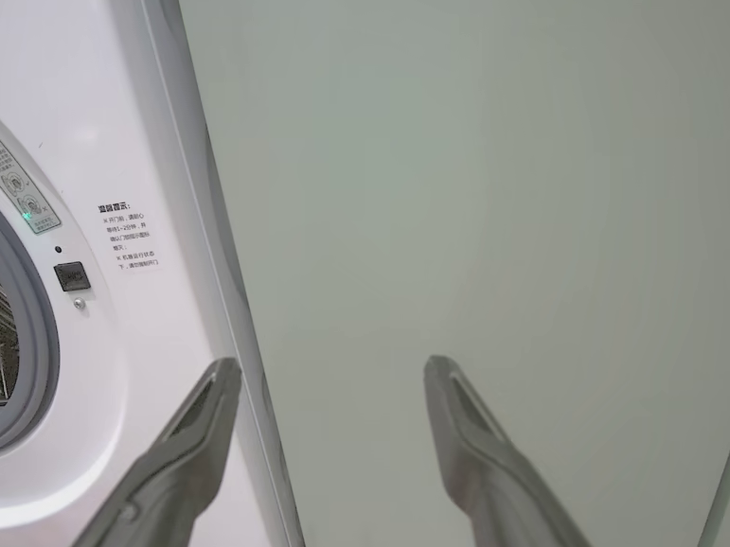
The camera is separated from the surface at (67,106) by 29.5 cm.
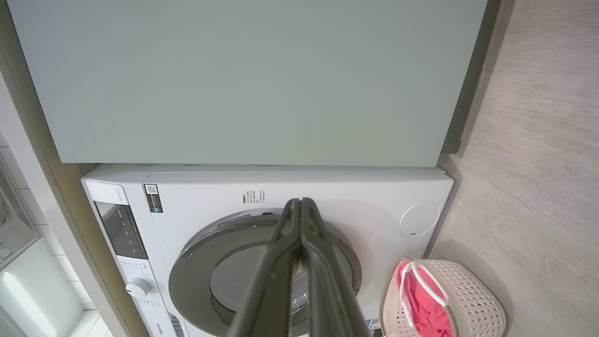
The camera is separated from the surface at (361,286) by 69.9 cm.
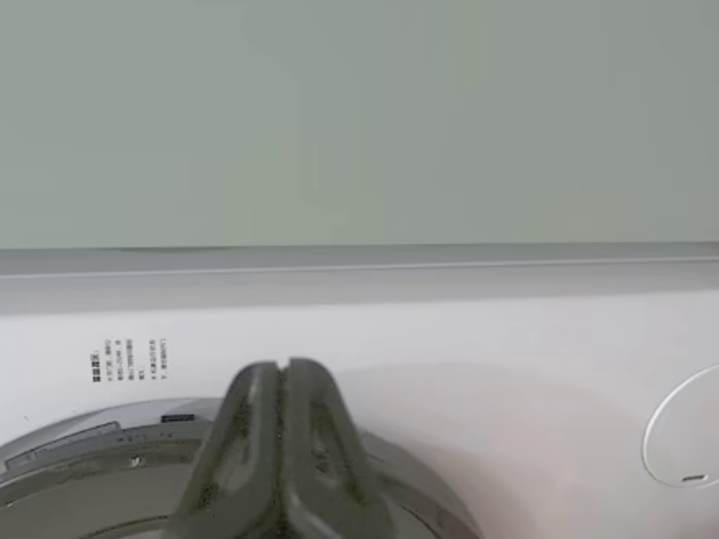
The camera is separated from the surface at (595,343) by 56.7 cm.
